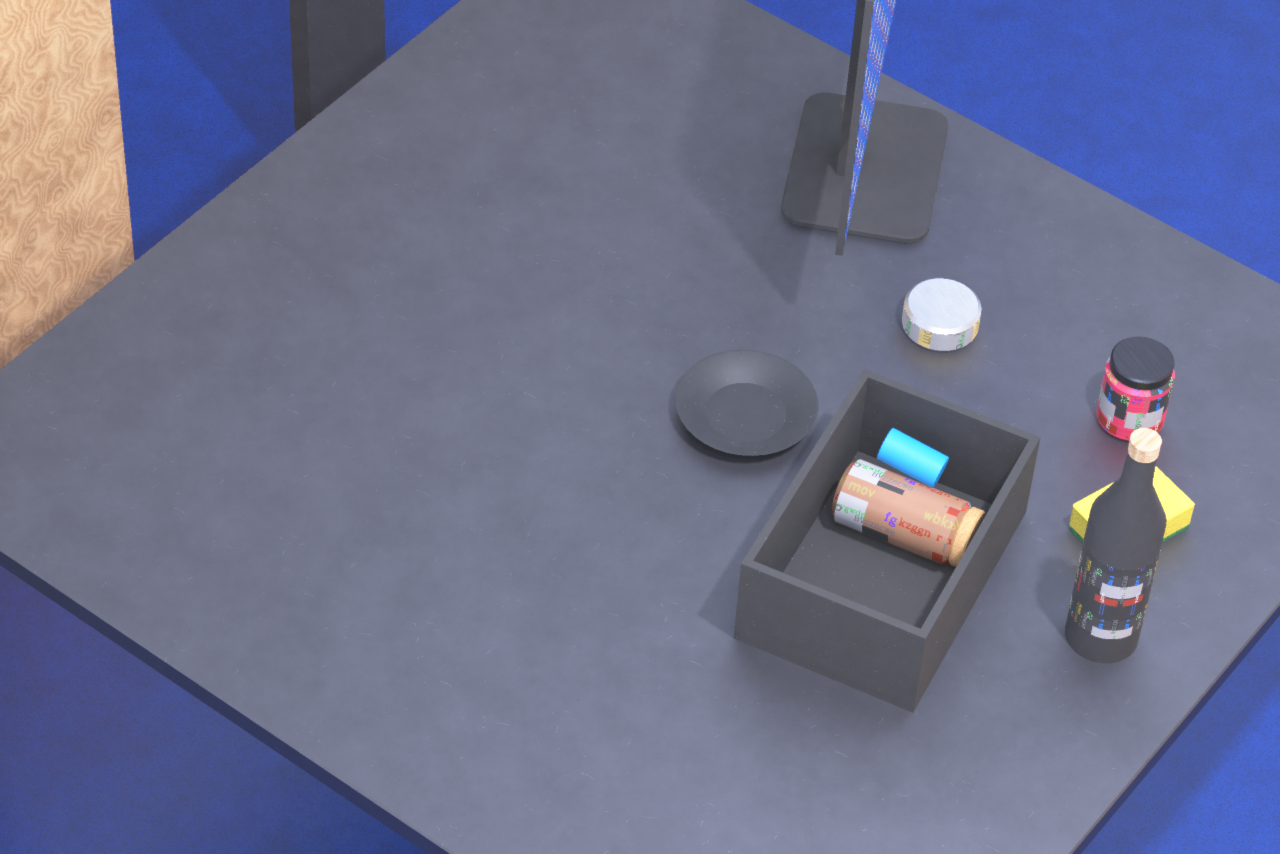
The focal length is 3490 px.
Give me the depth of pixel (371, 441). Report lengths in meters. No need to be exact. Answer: 3.7
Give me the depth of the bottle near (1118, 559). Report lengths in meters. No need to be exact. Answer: 3.4
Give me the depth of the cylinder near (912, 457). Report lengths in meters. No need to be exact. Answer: 3.6
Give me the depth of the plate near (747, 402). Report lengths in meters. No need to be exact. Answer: 3.8
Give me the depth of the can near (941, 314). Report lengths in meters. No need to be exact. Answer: 3.8
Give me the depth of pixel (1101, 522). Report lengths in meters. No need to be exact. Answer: 3.4
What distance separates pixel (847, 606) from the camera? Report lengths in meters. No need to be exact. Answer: 3.4
